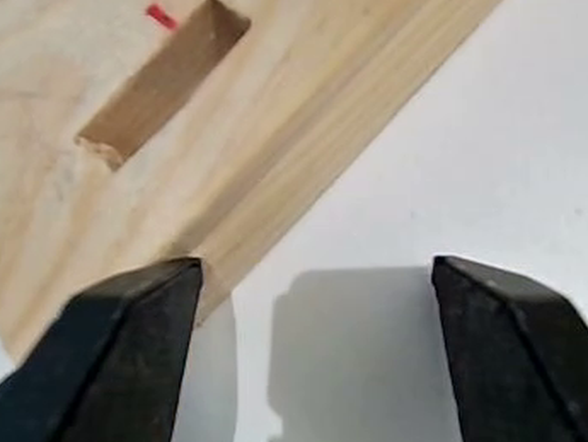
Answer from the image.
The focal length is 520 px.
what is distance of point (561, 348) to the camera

61 millimetres

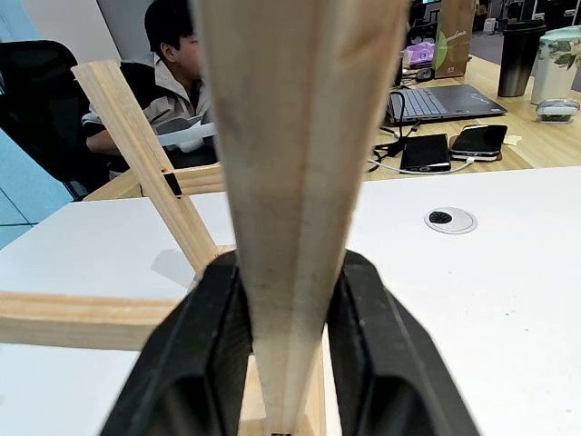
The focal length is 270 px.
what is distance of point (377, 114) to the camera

45 millimetres

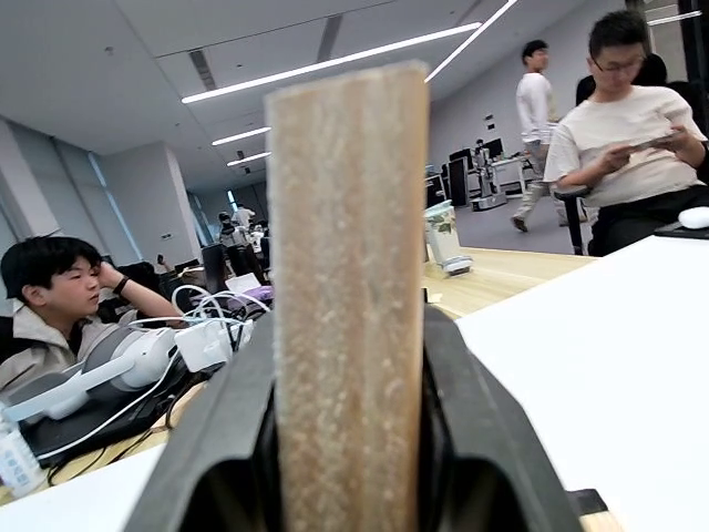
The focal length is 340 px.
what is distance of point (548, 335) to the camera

414 millimetres

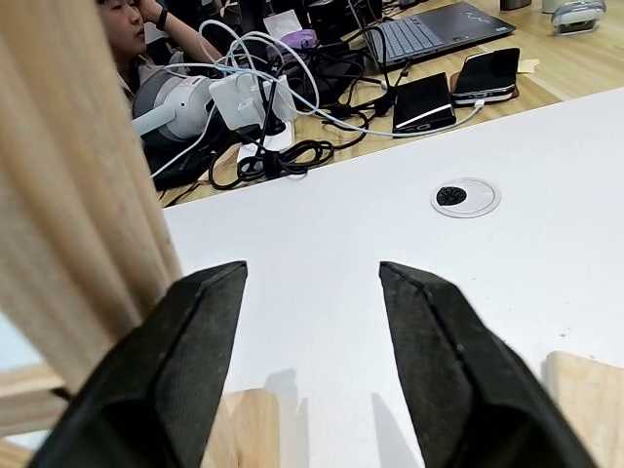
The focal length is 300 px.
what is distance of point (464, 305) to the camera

66 millimetres

